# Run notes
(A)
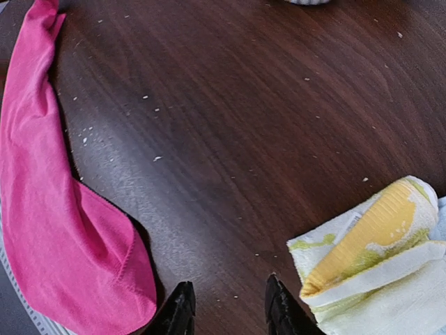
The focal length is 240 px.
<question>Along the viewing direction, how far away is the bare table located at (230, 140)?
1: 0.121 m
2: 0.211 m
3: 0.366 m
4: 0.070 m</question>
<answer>2</answer>
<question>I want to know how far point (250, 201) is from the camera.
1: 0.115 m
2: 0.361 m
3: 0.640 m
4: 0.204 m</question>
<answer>4</answer>
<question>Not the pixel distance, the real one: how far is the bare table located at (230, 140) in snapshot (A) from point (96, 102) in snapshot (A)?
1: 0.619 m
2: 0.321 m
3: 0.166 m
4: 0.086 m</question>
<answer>3</answer>
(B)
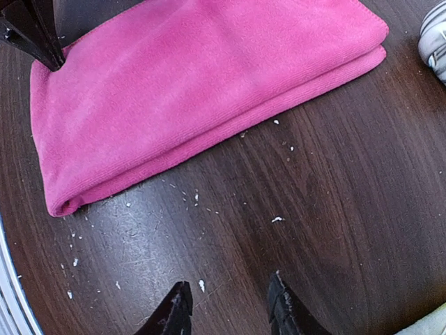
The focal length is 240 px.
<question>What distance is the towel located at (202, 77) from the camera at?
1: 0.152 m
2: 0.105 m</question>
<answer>1</answer>
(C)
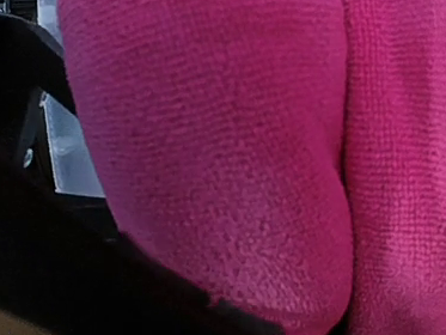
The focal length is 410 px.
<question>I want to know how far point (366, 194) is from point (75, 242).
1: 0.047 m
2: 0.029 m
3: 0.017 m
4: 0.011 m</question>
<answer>1</answer>
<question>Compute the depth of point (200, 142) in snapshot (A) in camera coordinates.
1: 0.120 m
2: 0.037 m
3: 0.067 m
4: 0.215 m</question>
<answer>4</answer>
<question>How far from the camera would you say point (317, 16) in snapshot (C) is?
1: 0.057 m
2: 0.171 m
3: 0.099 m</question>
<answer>1</answer>
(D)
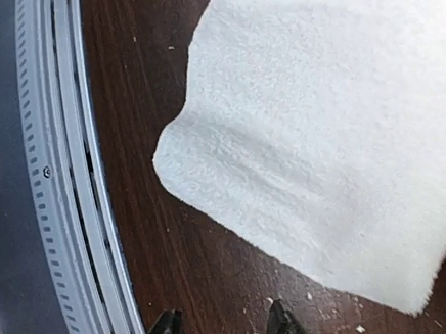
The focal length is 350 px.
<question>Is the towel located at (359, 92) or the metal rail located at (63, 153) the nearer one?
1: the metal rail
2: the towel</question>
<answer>2</answer>
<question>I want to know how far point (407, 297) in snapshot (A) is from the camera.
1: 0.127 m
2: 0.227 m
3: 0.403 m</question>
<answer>1</answer>
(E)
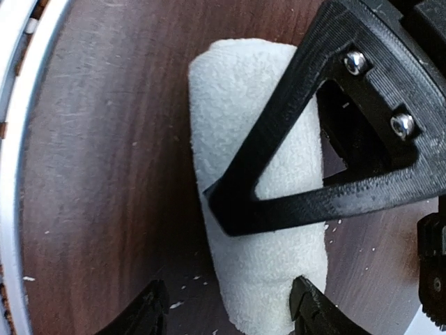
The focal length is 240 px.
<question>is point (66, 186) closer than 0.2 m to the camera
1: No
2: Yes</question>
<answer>2</answer>
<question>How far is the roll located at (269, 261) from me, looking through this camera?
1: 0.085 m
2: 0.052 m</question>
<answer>1</answer>
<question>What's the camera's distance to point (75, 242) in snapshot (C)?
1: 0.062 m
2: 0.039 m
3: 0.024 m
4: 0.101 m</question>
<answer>2</answer>
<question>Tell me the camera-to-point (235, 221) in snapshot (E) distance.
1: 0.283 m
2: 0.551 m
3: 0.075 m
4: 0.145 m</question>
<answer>3</answer>
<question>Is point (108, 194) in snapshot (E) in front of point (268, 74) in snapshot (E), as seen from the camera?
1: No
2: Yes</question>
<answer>1</answer>
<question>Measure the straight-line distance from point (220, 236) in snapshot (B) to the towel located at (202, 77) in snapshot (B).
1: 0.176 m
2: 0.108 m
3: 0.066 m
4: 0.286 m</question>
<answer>2</answer>
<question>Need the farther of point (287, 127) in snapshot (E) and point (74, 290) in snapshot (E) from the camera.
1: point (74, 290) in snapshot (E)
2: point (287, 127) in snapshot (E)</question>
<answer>1</answer>
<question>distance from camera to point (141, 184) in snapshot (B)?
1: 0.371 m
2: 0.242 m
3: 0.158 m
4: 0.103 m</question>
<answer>3</answer>
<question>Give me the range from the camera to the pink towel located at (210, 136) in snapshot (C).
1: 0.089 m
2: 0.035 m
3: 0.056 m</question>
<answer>3</answer>
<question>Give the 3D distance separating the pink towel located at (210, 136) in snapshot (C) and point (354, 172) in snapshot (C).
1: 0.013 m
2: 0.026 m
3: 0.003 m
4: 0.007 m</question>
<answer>2</answer>
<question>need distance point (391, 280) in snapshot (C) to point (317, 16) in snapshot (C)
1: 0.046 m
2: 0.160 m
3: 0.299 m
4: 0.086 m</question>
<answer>1</answer>
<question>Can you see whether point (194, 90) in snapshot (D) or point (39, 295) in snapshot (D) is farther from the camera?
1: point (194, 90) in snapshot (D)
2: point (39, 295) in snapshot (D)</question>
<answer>2</answer>
